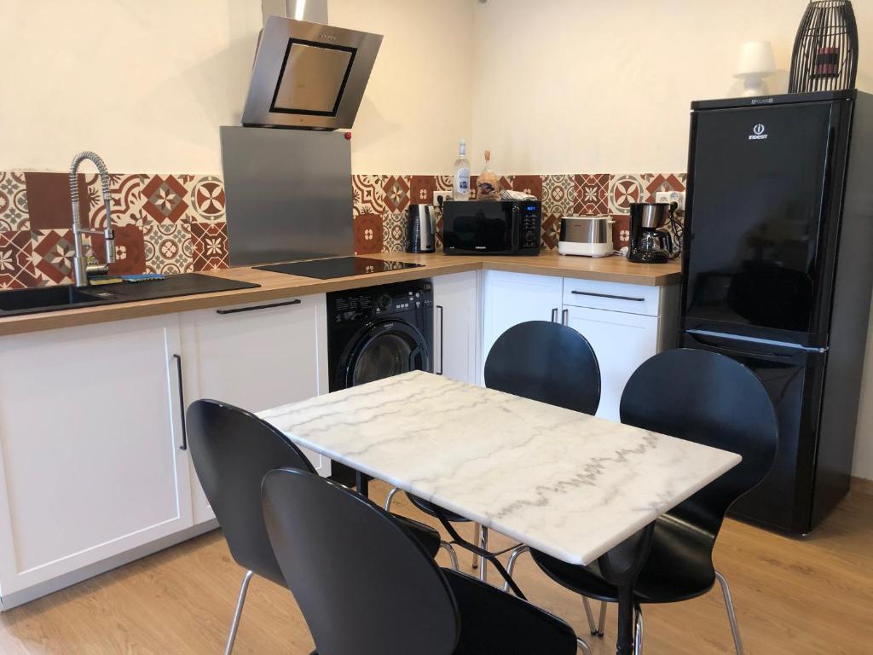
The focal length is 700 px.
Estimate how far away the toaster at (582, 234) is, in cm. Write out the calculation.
Opposite edges: (558, 237), (612, 237)
True span: about 25.4 cm
Apparent span = 612 - 558 = 54 px
Depth = focal length * true span / apparent span = 700 * 25.4 / 54 = 329.3 cm
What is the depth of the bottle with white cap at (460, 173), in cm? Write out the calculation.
Opposite edges: (462, 140), (460, 200)
True span: about 31.7 cm
Apparent span = sqrt((462 - 460)^2 + (200 - 140)^2) = 60 px
Depth = focal length * true span / apparent span = 700 * 31.7 / 60 = 369.8 cm
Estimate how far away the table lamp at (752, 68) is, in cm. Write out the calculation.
Opposite edges: (754, 40), (754, 96)
True span: about 21.8 cm
Apparent span = 96 - 40 = 56 px
Depth = focal length * true span / apparent span = 700 * 21.8 / 56 = 272.5 cm
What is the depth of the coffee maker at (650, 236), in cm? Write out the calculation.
Opposite edges: (650, 202), (650, 263)
True span: about 26.0 cm
Apparent span = 263 - 202 = 61 px
Depth = focal length * true span / apparent span = 700 * 26.0 / 61 = 298.4 cm
